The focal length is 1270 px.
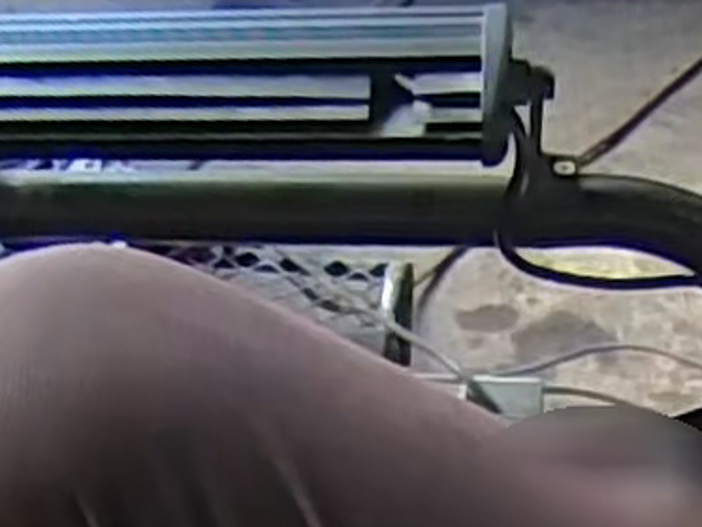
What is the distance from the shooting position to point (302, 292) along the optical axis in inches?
56.18

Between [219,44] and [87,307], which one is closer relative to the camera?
[87,307]

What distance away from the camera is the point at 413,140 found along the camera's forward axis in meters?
0.720

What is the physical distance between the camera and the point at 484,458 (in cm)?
34.0

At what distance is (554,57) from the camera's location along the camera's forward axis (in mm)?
2394

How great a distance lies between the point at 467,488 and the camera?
33.5 centimetres

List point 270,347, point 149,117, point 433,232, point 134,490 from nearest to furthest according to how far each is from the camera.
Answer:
point 134,490 → point 270,347 → point 149,117 → point 433,232

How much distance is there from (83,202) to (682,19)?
1967mm

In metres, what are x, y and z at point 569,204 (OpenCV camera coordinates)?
(0.134, -0.037, 0.791)

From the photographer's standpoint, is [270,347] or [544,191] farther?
[544,191]

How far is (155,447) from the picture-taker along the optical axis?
29.6cm

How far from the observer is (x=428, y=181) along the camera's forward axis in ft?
2.567

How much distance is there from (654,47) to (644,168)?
34.3cm

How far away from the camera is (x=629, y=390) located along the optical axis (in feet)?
6.187

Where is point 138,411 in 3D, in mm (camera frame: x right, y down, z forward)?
(-50, 35, 297)

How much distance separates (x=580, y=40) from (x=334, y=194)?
175.4 centimetres

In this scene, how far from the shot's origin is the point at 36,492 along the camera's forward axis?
291mm

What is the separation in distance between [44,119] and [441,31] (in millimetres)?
240

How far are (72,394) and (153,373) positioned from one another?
0.80 inches

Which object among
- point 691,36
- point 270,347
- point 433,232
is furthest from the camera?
point 691,36

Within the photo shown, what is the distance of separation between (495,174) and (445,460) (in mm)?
457

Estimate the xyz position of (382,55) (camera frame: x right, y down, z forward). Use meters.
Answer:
(0.018, -0.120, 0.734)

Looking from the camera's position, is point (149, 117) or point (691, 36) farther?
point (691, 36)
